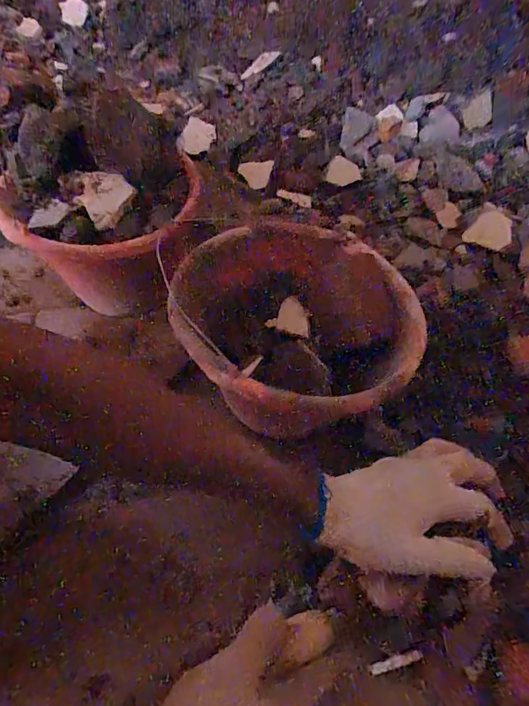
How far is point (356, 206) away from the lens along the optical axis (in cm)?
65.9

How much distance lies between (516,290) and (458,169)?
0.275m

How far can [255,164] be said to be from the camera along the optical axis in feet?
2.415

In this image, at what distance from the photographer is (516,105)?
739mm

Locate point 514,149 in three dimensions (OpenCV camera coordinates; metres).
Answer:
(0.419, -0.341, 0.711)

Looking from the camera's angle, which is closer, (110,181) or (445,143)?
(110,181)

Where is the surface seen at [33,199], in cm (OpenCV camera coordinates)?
(-25.9, -17.2, 47.7)

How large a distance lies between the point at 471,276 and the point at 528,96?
0.442m

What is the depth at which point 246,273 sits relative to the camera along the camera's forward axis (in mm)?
504

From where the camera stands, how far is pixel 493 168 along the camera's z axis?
2.223 ft

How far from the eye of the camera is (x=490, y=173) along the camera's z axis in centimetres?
66.9

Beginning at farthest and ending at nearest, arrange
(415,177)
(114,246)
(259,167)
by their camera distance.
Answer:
(259,167) > (415,177) > (114,246)

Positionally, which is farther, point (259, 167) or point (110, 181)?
point (259, 167)

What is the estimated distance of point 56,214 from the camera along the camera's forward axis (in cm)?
46.3

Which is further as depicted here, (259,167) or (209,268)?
(259,167)

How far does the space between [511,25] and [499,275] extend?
55.8 centimetres

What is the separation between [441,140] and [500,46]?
22.8cm

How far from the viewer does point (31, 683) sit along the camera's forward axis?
15.53 inches

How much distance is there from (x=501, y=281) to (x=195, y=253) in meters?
0.376

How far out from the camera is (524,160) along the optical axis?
27.52 inches

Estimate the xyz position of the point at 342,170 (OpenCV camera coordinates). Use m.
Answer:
(0.131, -0.307, 0.716)

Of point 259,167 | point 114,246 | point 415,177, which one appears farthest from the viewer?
point 259,167

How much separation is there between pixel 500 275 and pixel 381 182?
0.856 ft
